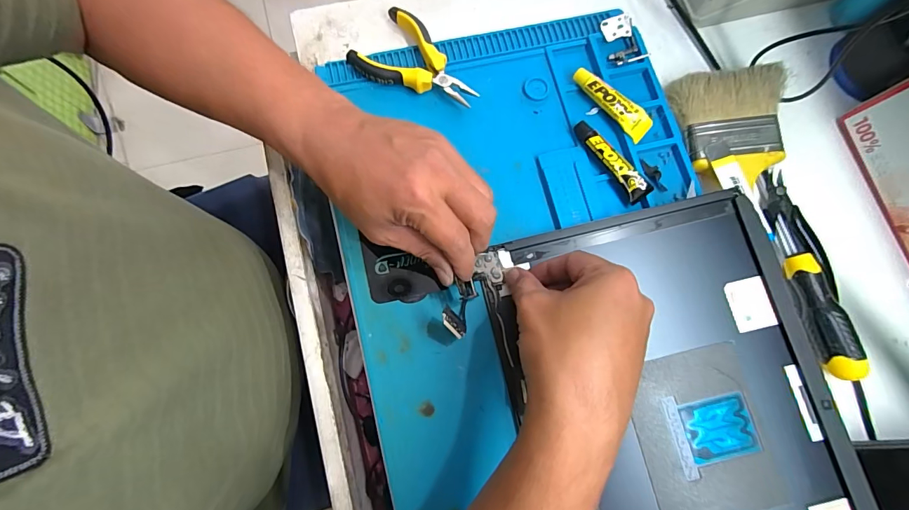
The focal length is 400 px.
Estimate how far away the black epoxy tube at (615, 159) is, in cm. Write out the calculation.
Edges: (579, 121), (643, 197)
Real size ≈ 8.8 cm
Size in pixels = √((643 − 579)² + (197 − 121)²) = 99 px
Distance = focal length × real size / size in pixels = 400 × 8.8 / 99 = 35.6 cm
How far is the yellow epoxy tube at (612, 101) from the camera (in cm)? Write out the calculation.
Edges: (579, 67), (645, 135)
Real size ≈ 8.6 cm
Size in pixels = √((645 − 579)² + (135 − 67)²) = 95 px
Distance = focal length × real size / size in pixels = 400 × 8.6 / 95 = 36.2 cm
